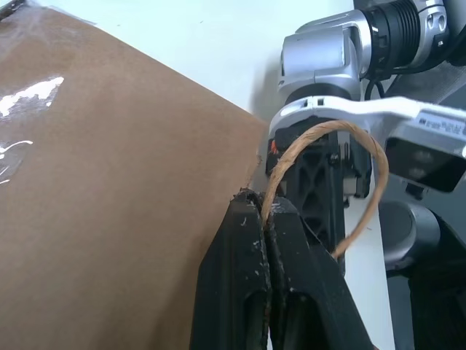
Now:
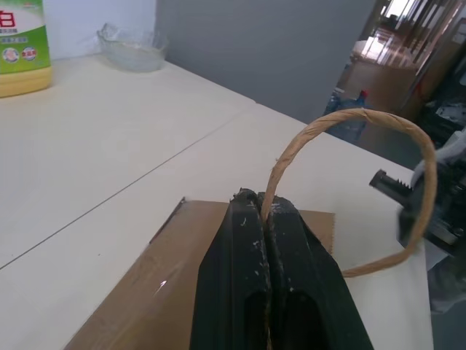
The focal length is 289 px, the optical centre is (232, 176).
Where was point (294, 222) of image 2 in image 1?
on the gripper
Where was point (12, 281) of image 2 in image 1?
out of view
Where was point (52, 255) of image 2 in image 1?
out of view
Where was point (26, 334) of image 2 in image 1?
out of view
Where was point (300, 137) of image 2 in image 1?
moved
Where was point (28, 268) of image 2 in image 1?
out of view
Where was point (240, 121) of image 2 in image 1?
out of view
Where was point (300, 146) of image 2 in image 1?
moved
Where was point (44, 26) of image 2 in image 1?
out of view
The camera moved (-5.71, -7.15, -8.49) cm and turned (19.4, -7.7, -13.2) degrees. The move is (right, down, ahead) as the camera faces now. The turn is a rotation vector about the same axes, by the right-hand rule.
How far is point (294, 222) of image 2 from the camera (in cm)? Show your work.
In image 1: it moves with the camera, so can't triangulate
Estimated depth ≈ 7.3 cm
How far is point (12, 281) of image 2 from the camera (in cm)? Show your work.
In image 1: out of view, so can't triangulate
Estimated depth ≈ 24.4 cm
